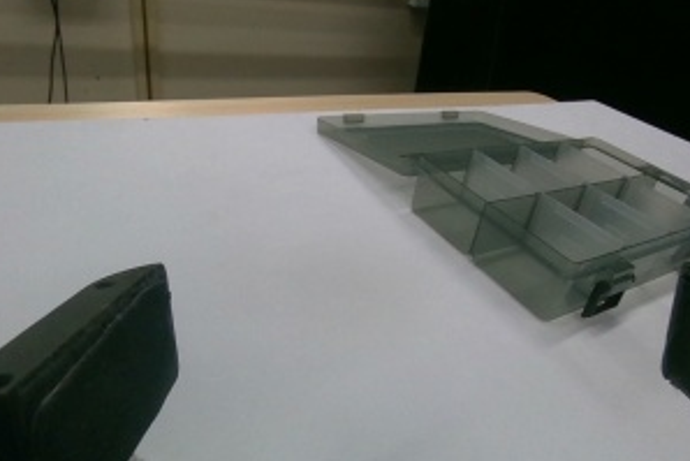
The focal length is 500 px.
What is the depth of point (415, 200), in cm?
34.1
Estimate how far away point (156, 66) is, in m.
1.412
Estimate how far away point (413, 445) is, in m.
0.192
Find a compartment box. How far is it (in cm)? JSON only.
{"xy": [561, 218], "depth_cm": 30.1}
